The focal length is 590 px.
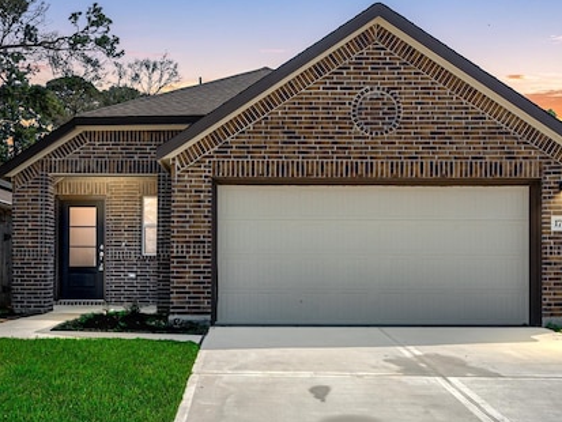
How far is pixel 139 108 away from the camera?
40.6 ft

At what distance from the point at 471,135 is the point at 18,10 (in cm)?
2289

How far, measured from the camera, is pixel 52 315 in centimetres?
1143

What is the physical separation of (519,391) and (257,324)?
500 centimetres

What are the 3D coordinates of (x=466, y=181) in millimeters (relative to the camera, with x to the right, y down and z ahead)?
(3204, -496, 10451)

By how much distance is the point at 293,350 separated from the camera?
8.07 metres

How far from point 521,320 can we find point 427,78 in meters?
4.51

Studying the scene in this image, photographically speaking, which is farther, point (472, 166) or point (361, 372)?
point (472, 166)

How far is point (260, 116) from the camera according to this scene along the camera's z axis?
10.1 metres

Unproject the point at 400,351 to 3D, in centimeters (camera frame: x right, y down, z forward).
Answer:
(164, 193, 804)

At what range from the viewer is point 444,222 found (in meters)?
10.5

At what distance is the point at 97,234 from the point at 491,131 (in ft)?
28.4

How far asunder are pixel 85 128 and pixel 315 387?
777cm

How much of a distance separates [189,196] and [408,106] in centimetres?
401

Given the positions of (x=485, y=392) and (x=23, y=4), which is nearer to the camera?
(x=485, y=392)

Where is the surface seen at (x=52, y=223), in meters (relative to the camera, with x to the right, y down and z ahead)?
(-4.71, 0.27, 12.00)

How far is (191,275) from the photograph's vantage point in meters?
9.94

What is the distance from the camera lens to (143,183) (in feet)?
44.0

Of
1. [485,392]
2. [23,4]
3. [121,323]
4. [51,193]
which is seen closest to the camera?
[485,392]

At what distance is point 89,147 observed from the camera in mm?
11701

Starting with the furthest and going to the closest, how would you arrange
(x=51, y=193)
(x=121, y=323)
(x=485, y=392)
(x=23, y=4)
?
(x=23, y=4) → (x=51, y=193) → (x=121, y=323) → (x=485, y=392)

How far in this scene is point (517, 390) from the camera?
6.18m
